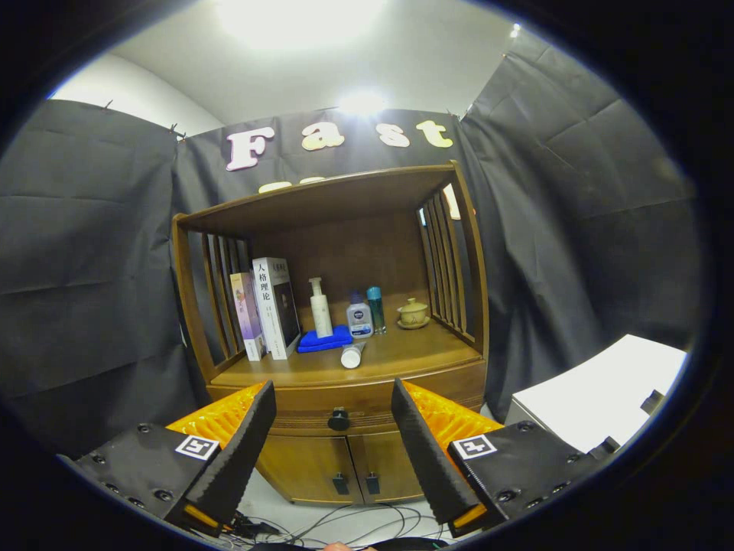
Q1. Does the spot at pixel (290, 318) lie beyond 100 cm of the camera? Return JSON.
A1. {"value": false}

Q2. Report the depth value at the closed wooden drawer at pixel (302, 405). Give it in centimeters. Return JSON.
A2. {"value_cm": 38.0}

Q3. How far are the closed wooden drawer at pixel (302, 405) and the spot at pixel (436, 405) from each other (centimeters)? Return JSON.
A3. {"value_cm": 36.7}

